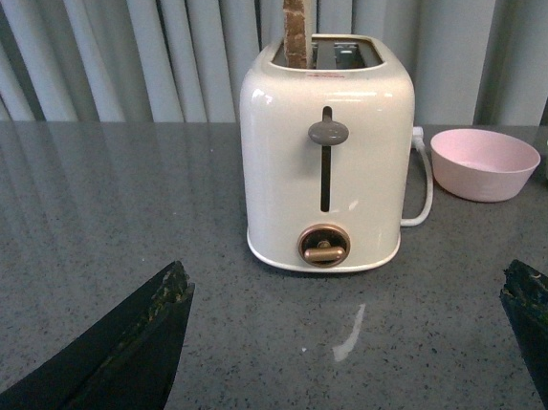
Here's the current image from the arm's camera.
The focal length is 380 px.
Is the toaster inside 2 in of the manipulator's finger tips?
No.
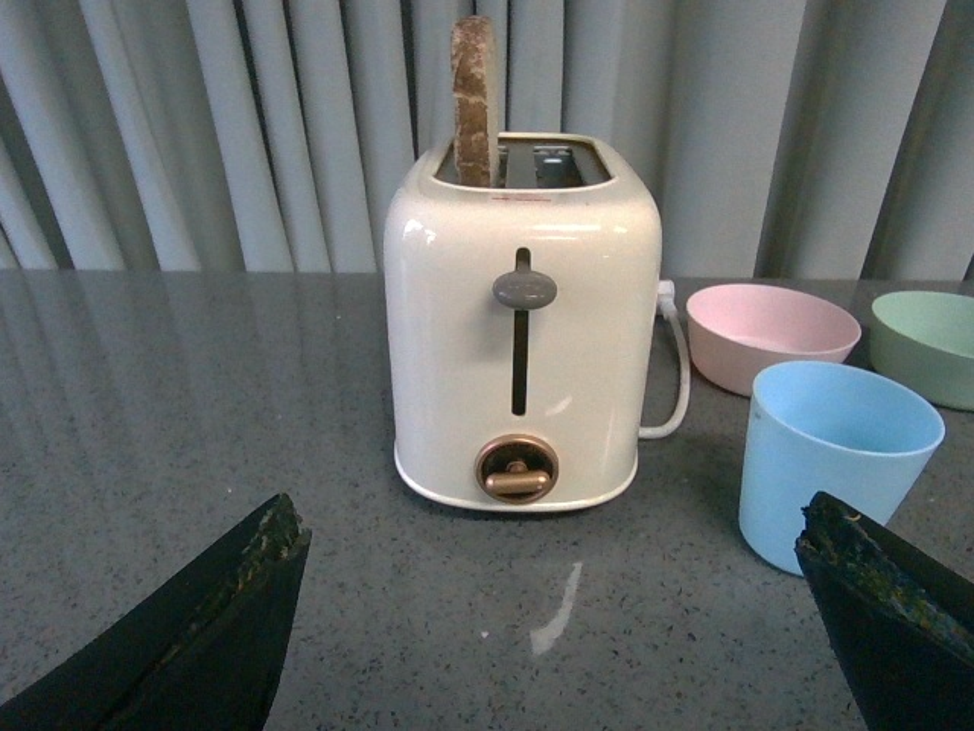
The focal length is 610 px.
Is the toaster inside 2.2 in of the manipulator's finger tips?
No.
